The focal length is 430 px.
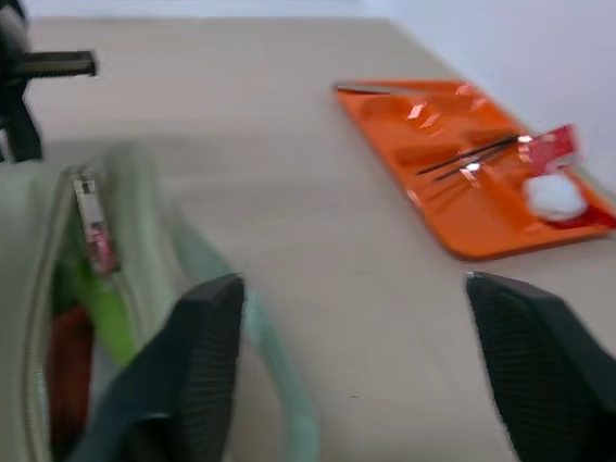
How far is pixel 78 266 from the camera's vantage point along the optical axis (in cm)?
19.1

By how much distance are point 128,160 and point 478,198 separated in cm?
39.9

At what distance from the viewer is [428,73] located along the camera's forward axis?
28.60 inches

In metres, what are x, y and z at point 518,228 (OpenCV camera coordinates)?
(0.226, -0.002, 0.454)

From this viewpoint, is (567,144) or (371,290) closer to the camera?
(371,290)

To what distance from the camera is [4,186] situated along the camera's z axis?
17.1 cm

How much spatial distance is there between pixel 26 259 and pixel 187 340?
0.420 ft

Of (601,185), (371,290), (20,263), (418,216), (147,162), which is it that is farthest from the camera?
(601,185)

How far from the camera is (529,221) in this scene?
17.79 inches

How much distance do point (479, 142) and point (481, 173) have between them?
0.072 m

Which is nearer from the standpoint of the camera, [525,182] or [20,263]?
[20,263]

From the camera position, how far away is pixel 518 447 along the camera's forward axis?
0.077 metres

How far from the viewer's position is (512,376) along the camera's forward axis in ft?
0.261

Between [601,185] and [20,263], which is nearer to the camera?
[20,263]

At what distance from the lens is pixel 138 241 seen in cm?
19.5

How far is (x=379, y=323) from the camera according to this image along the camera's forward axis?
34.5 centimetres

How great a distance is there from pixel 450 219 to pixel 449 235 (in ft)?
0.130

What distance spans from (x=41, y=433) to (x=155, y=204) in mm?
105

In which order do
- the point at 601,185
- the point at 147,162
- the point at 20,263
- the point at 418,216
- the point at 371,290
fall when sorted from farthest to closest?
the point at 601,185
the point at 418,216
the point at 371,290
the point at 147,162
the point at 20,263

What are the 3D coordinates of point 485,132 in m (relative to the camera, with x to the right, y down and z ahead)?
(0.237, -0.132, 0.572)

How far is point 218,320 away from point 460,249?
35.6 centimetres

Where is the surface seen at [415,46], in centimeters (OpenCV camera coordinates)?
(20.2, -34.6, 80.6)

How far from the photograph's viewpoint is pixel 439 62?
76.7 cm
